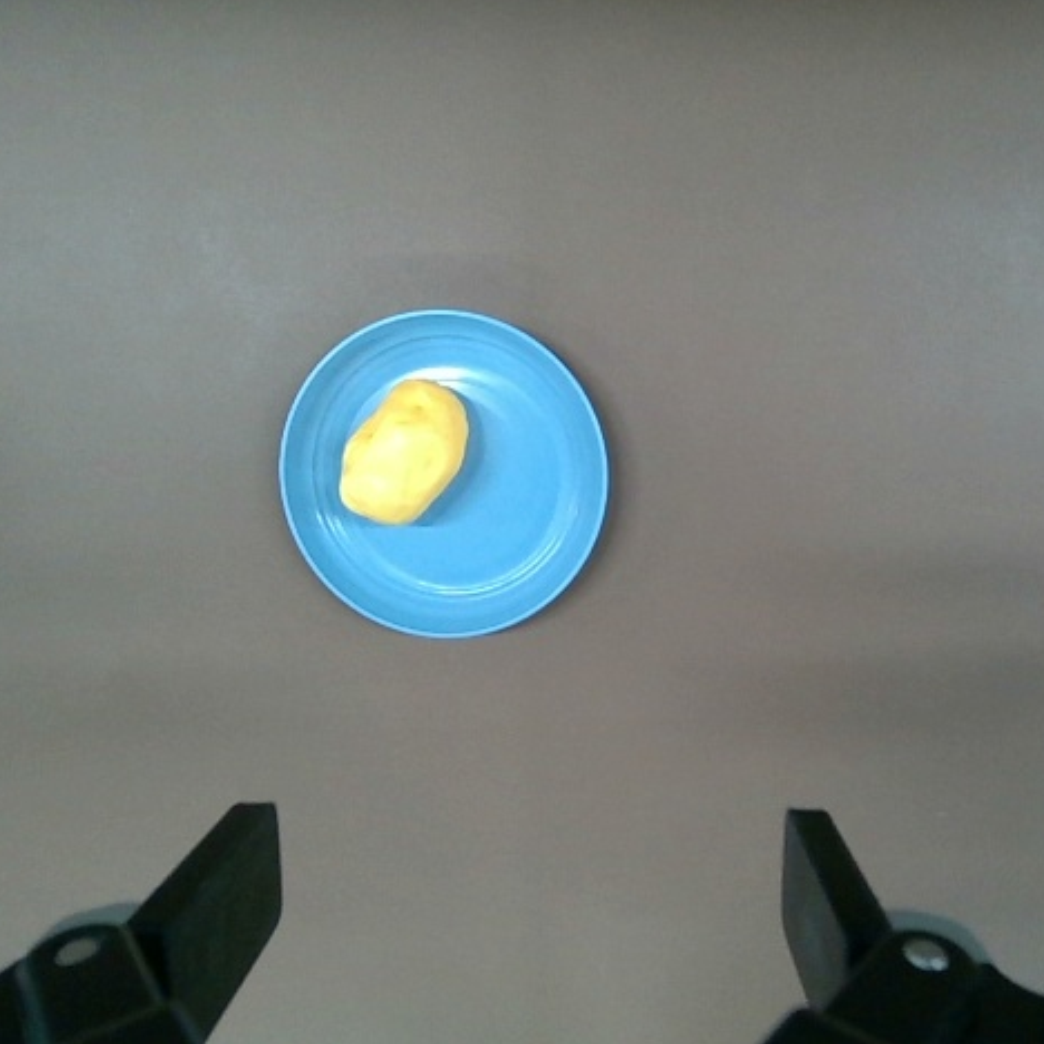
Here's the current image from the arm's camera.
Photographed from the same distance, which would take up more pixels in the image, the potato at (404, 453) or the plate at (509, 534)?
the plate

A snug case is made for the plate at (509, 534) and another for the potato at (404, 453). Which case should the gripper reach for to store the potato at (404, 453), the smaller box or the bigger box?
the smaller box

